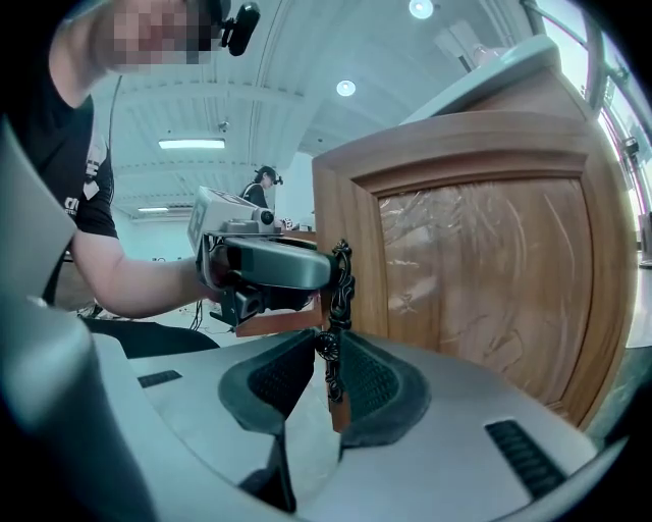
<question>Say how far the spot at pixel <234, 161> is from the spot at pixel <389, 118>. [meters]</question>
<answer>Close to 5.902 meters.</answer>
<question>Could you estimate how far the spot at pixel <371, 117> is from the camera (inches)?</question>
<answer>The depth is 185.3 inches.</answer>
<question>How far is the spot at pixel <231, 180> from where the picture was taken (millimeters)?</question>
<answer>Looks like 3444 millimeters.</answer>
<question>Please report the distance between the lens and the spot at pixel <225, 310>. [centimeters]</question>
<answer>About 16.0 centimeters.</answer>
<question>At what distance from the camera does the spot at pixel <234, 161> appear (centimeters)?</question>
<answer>Depth: 278.2 centimeters.</answer>
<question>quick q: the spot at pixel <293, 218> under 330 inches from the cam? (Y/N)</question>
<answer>Y</answer>
